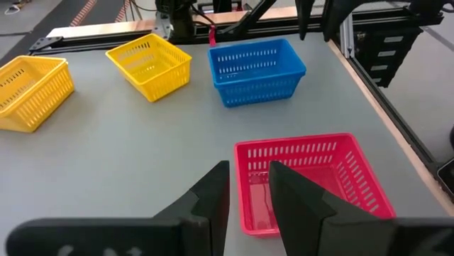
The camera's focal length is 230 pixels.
how far is the red basket at pixel (x=325, y=156) away from the gripper tips
(in metres) 0.233 meters
Needed: the hand-frame displacement taking the fingertips to the top blue basket at pixel (x=257, y=67). (in metres) right by 0.047 meters, up by 0.016 meters, forward by 0.384 meters
